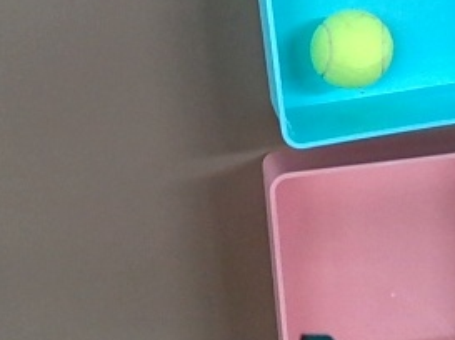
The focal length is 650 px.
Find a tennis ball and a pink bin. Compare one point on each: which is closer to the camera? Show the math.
Tennis ball: at (350, 49), depth: about 52.9 cm
Pink bin: at (425, 249), depth: about 61.0 cm
Compare the depths: 52.9 < 61.0
Answer: tennis ball
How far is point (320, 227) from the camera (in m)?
0.606
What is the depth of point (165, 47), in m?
0.577
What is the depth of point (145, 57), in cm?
57.8
